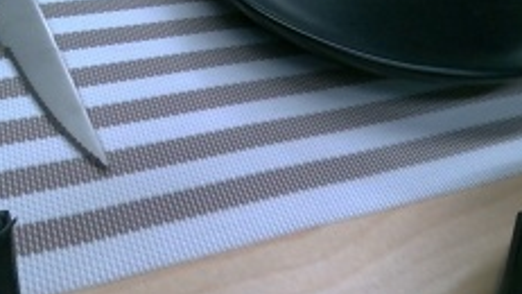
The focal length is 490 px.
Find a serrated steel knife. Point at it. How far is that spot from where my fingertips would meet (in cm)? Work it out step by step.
Where the fingertips would meet: pixel (255, 231), depth ~ 11.4 cm
Serrated steel knife: pixel (16, 19), depth ~ 20.3 cm
Forward = object depth - fingertip depth = 20.3 - 11.4 = 8.9 cm
Right of the fingertips ~ -9.1 cm
Down from the fingertips ~ -8.2 cm
Total distance = sqrt(forward**2 + right**2 + down**2) = sqrt(8.9**2 + (-9.1)**2 + (-8.2)**2) = 15.1 cm
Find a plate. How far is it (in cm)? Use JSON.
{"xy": [466, 3], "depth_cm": 23.9}
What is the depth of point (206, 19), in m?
0.221
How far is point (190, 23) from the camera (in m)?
0.218
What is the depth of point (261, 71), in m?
0.205
